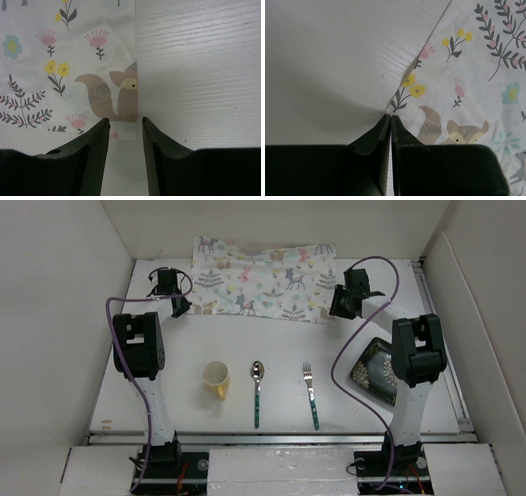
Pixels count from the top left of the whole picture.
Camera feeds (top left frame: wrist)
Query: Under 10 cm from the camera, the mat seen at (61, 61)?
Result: nope
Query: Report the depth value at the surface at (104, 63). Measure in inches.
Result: ~6.5 in
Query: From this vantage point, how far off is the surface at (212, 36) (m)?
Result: ~0.141 m
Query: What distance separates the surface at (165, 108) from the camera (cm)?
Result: ~16.4 cm
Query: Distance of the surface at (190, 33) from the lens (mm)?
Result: ~144 mm
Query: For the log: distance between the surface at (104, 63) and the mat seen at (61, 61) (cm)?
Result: ~5.0 cm
